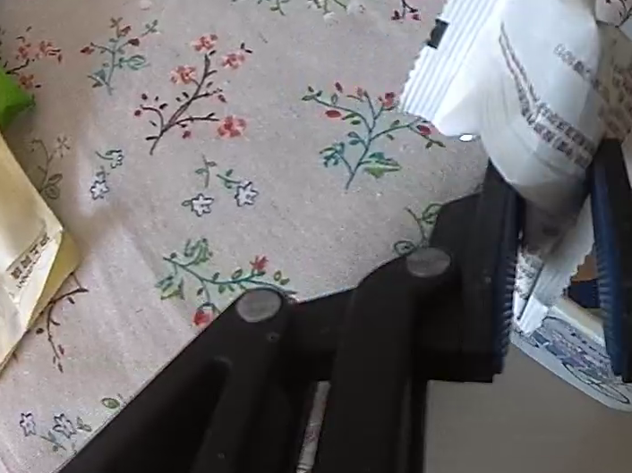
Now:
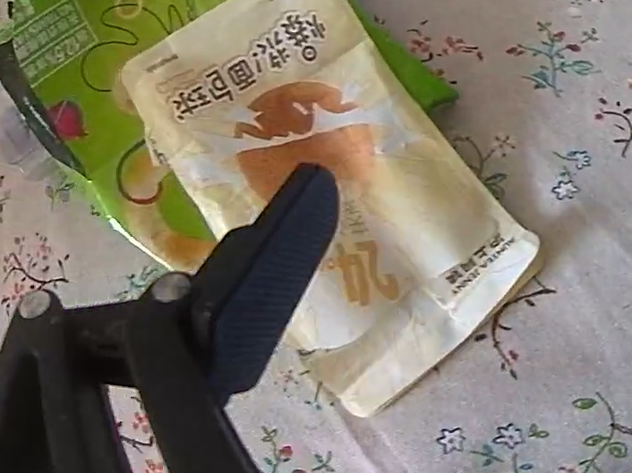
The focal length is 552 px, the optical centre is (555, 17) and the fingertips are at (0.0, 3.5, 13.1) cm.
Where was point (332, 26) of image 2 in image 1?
out of view
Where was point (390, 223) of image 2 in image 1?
out of view
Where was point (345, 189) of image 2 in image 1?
out of view
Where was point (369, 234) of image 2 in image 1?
out of view
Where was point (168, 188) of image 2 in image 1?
out of view
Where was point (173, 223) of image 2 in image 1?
out of view
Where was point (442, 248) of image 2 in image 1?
[3, 245]
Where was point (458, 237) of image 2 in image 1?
[14, 236]
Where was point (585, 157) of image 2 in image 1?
[118, 156]
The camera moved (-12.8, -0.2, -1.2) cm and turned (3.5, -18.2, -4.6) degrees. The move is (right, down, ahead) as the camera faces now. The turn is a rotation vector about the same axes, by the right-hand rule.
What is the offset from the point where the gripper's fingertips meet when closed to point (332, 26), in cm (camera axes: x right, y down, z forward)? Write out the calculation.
In image 1: out of view, so can't triangulate
Estimated depth ≈ 19.8 cm
Right of the camera ≈ -8.5 cm
Down from the camera ≈ 0.3 cm
From the fingertips = (right, down, depth) - fingertips = (-8.5, 0.3, 19.8) - (0.0, 3.5, 13.1) = (-8.5, -3.2, 6.7) cm
Between the fingers? no
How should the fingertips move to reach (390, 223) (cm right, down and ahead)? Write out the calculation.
In image 1: out of view, so can't triangulate
Estimated depth ≈ 17.6 cm
Right of the camera ≈ -5.7 cm
Down from the camera ≈ 7.1 cm
From the fingertips = (right, down, depth) - fingertips = (-5.7, 7.1, 17.6) - (0.0, 3.5, 13.1) = (-5.7, 3.6, 4.5) cm
Between the fingers? no
